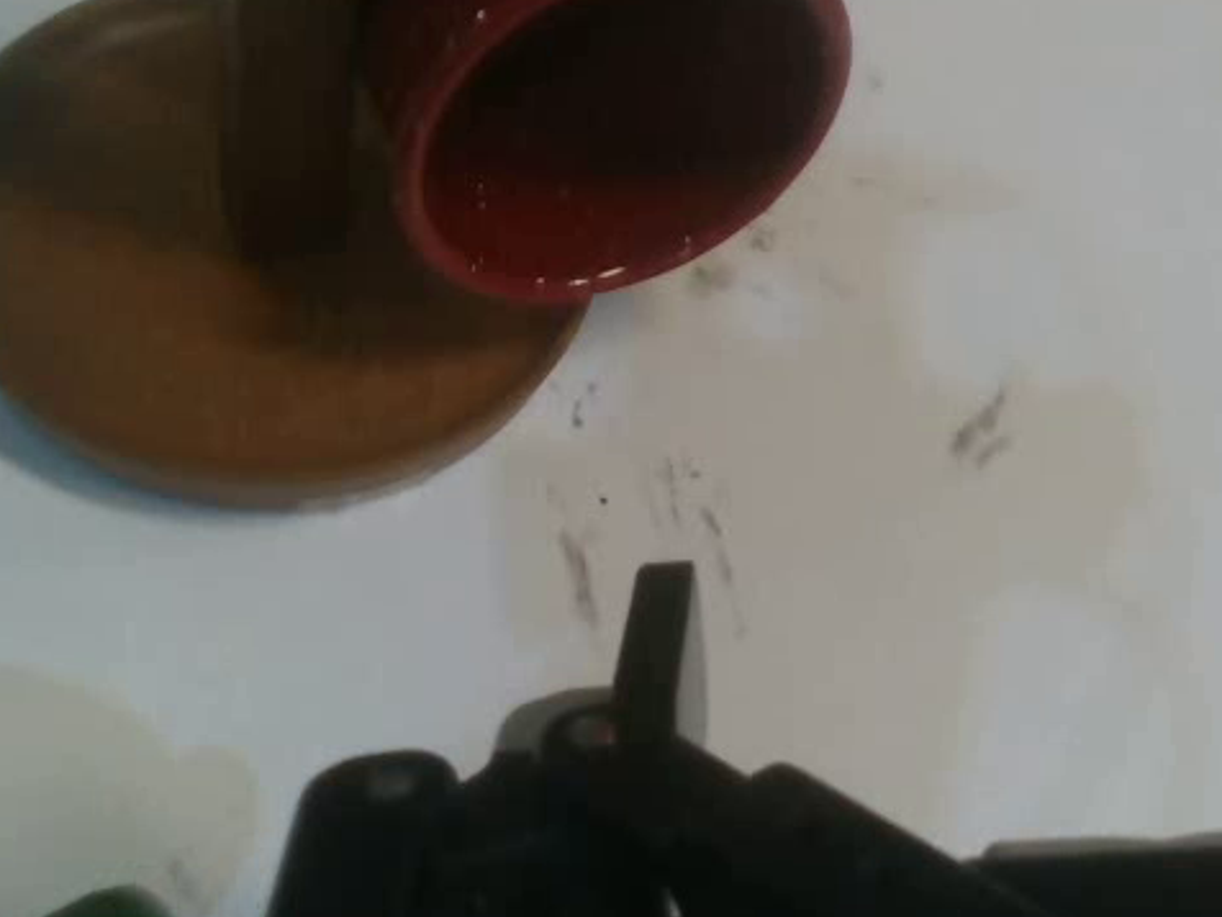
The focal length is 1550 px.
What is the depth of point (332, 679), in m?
0.326
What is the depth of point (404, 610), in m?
0.339
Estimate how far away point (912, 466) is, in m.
0.393
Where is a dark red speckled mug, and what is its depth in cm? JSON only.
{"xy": [607, 65], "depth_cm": 38.0}
